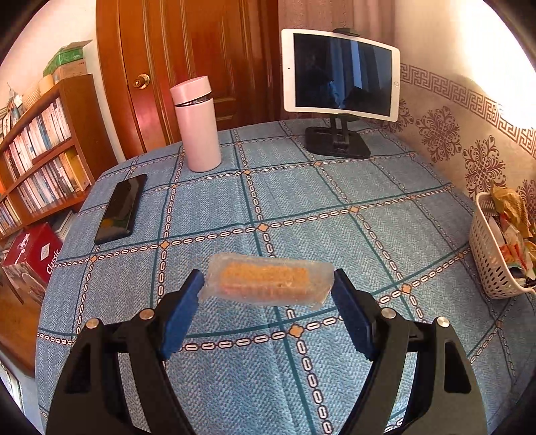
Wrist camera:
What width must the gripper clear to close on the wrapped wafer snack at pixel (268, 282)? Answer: 26 mm.
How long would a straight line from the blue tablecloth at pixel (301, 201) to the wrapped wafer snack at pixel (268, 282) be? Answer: 192 mm.
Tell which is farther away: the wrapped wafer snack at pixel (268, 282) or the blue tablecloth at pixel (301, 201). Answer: The blue tablecloth.
